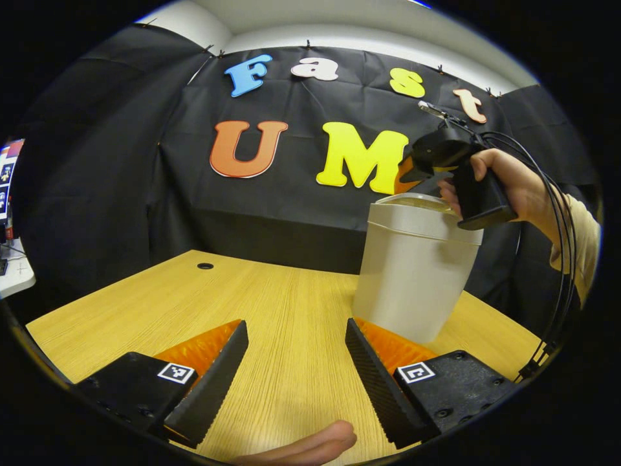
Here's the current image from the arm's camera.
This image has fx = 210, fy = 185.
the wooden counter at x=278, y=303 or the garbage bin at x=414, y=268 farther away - the wooden counter
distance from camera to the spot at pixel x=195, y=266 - 576mm
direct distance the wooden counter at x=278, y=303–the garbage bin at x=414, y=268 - 306mm
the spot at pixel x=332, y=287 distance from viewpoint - 591mm
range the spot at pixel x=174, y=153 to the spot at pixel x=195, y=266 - 506mm
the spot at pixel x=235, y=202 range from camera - 670mm
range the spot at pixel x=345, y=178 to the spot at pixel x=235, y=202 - 391mm
